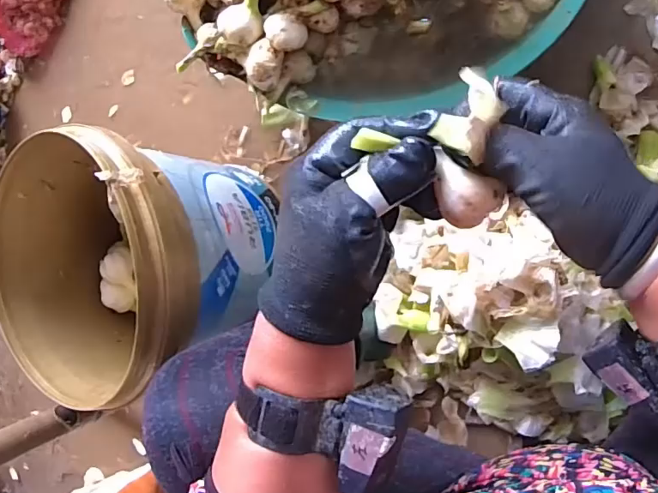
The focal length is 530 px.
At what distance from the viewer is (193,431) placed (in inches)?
14.43

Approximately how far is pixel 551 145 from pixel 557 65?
546mm

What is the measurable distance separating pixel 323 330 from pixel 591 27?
61.3cm

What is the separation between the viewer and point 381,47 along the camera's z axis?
0.605 metres

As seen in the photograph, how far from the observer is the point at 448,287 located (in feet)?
1.698

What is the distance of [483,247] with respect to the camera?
20.04 inches

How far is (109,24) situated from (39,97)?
279mm

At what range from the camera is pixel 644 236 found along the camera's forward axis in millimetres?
213

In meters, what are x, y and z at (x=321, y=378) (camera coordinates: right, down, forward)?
(-0.006, 0.077, 0.304)

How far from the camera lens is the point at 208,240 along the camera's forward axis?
0.591m

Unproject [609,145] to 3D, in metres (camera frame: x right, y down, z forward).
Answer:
(0.133, -0.045, 0.223)

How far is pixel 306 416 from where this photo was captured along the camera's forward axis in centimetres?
29.6

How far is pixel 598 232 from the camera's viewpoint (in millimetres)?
223

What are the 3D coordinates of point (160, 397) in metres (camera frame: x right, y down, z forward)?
(-0.133, 0.120, 0.387)

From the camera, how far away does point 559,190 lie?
0.733 feet

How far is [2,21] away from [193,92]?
702mm
